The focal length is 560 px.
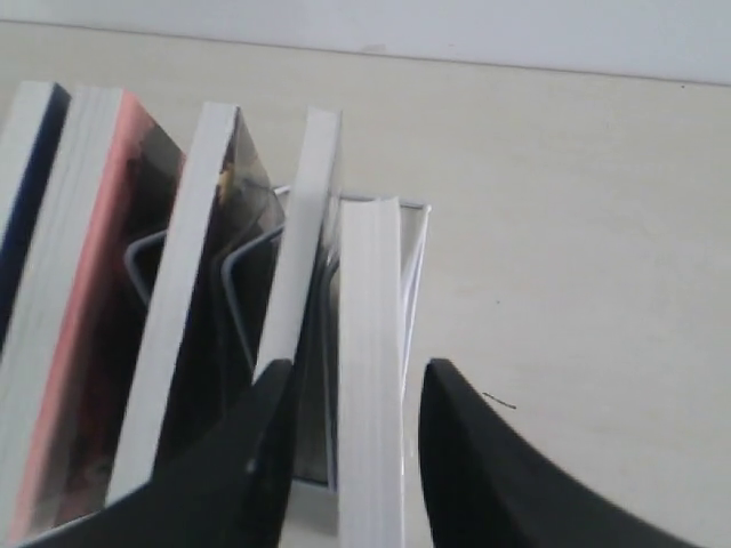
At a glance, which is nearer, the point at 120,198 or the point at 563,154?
the point at 120,198

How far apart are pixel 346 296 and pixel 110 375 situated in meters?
0.104

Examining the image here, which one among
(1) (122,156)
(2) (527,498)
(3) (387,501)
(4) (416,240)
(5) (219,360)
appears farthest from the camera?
(4) (416,240)

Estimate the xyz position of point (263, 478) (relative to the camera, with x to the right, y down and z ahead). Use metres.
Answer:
(-0.014, 0.032, 0.080)

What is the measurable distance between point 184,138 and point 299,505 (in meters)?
0.267

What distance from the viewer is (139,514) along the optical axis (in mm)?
64

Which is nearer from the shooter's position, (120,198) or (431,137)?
(120,198)

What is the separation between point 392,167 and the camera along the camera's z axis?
15.72 inches

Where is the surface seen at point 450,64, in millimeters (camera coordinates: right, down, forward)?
(64, -137, 415)

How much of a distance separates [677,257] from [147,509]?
378mm

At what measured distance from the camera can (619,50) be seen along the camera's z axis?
1.246 ft

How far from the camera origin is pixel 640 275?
36.6 cm

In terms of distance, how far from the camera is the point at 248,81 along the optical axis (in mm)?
427

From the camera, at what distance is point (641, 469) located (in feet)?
1.108

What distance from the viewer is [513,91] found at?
40.5cm

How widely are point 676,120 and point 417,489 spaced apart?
0.984 feet

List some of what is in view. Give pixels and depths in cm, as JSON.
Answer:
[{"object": "blue book", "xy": [29, 171], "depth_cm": 19.1}]

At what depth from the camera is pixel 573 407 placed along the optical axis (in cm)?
35.0
